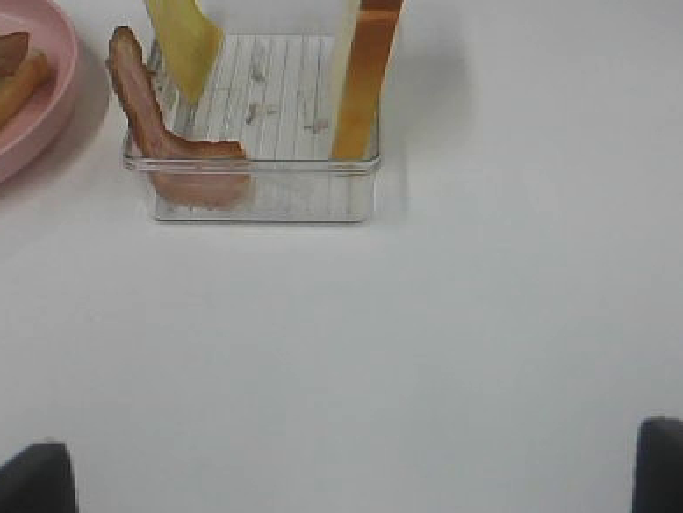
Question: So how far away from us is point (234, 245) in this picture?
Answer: The depth is 18 inches.

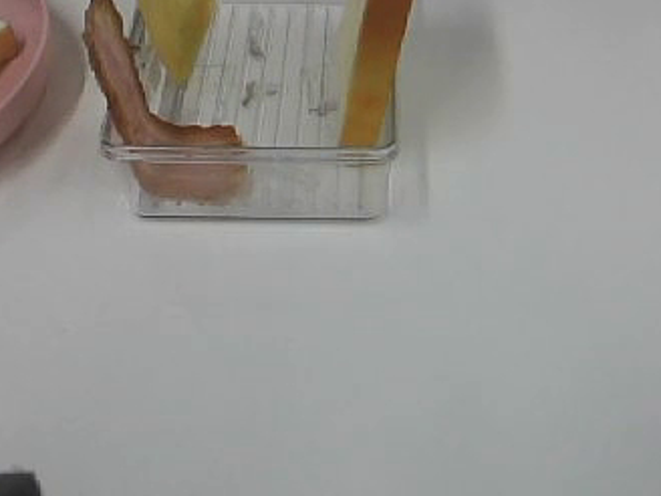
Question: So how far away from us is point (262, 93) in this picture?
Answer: The depth is 21 inches.

